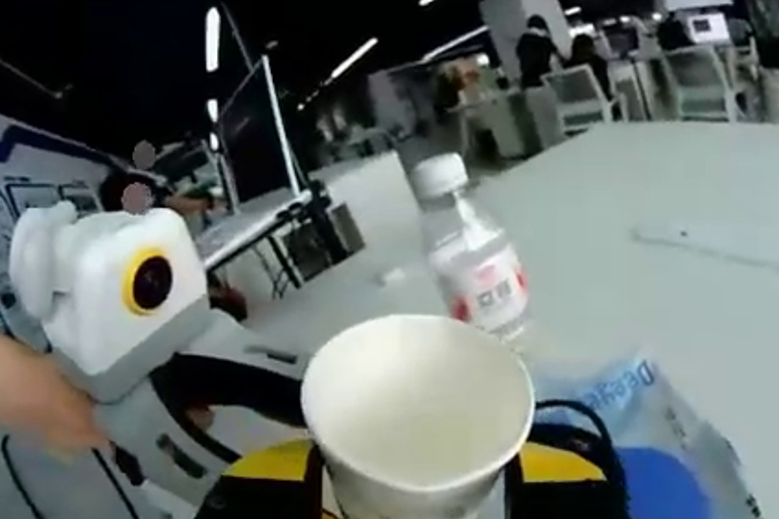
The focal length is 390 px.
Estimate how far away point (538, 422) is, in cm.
23.1
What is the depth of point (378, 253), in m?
0.69
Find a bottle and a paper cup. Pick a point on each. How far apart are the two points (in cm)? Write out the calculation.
Bottle: pixel (474, 258), depth ≈ 24.0 cm
Paper cup: pixel (415, 400), depth ≈ 10.0 cm
Offset in the image plane ≈ 5.9 cm
Depth offset = 24.0 - 10.0 = 14.0 cm
Distance = sqrt(offset in the image plane^2 + depth offset^2) = sqrt(5.9^2 + 14.0^2) = 15.2 cm
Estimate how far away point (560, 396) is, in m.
0.24
